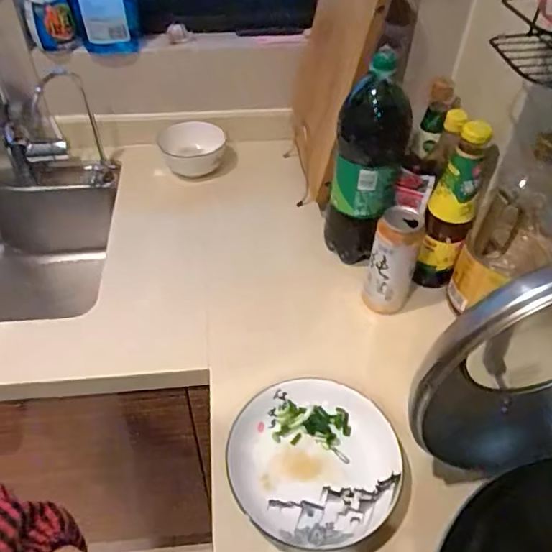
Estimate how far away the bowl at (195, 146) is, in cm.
98.1
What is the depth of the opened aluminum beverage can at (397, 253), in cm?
74.3
